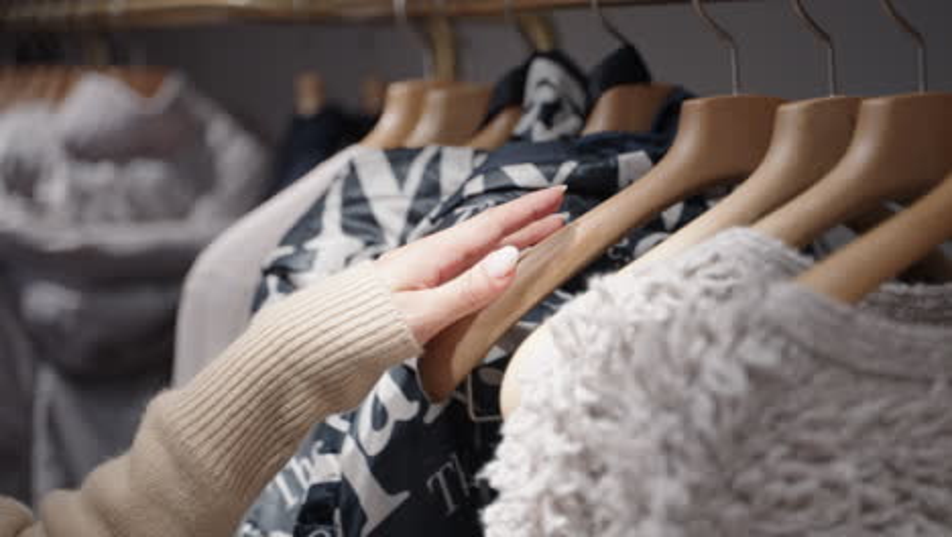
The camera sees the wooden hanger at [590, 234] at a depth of 93.9 cm.
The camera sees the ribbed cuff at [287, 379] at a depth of 92.2 cm.
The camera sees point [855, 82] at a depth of 119.7 cm.
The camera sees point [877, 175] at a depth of 86.4 cm.
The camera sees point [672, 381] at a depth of 75.2 cm.
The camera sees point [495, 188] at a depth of 103.6 cm.
